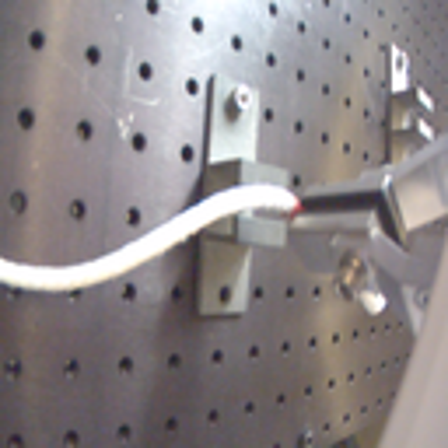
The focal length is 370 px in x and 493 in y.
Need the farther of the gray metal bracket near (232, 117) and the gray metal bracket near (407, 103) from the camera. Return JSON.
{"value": "gray metal bracket near (407, 103)"}
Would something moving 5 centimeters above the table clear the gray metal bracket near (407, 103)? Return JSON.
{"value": true}
